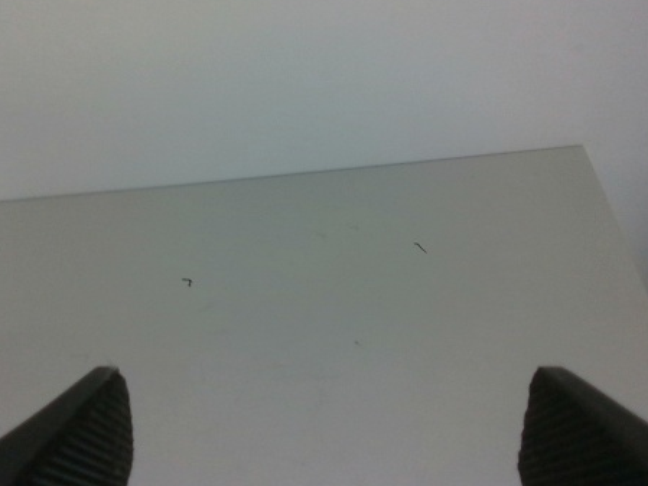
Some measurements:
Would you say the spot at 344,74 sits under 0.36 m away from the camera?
No.
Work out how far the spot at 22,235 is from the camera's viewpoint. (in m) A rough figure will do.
0.63 m.
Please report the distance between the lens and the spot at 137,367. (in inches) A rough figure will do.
21 in.
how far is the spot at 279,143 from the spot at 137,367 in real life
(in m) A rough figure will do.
0.26 m.
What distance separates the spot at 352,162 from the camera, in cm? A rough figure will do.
66 cm.
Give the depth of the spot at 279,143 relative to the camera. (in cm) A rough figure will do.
64 cm.
